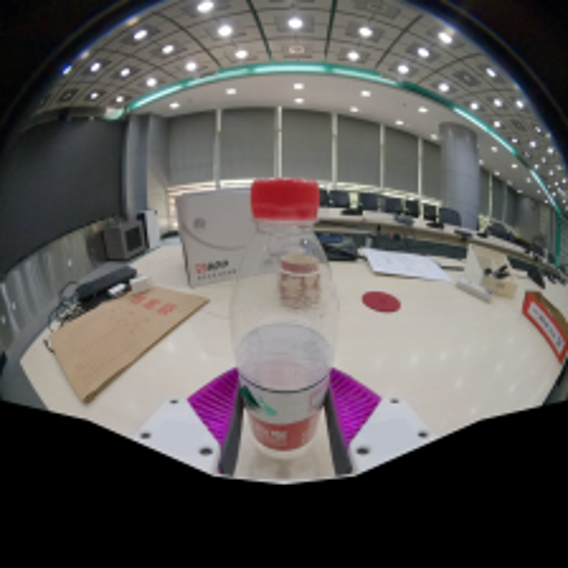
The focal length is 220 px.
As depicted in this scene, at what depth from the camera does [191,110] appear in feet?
11.342

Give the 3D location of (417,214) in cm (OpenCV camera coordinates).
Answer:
(360.4, -187.5, 507.5)

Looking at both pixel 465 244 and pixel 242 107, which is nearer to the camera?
pixel 465 244

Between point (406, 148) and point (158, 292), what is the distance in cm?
651.7

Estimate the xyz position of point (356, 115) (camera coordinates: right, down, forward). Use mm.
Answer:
(1680, -3970, 3900)

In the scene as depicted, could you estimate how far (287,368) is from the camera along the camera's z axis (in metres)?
0.093

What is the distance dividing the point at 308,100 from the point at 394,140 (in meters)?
2.606

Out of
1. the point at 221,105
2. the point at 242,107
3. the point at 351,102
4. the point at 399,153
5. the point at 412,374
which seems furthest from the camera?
the point at 399,153

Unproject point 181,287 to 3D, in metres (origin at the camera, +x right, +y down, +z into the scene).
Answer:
(-0.256, 0.012, 0.504)

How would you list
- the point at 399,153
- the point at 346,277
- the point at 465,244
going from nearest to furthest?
the point at 346,277 < the point at 465,244 < the point at 399,153

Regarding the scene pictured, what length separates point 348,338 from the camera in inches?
13.45

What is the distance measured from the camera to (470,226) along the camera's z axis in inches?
122.49

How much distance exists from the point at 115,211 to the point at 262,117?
12.169ft

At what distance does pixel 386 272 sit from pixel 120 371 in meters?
0.661

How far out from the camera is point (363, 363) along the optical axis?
287mm

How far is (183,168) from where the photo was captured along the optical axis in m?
4.241

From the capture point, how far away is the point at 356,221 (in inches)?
68.54

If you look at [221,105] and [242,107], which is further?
[242,107]

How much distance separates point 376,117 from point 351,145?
3.473 ft

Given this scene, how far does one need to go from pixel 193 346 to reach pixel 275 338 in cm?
27.3

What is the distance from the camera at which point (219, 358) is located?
0.293 meters

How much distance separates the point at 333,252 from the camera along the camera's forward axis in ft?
2.330

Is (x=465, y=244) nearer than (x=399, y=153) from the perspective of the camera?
Yes
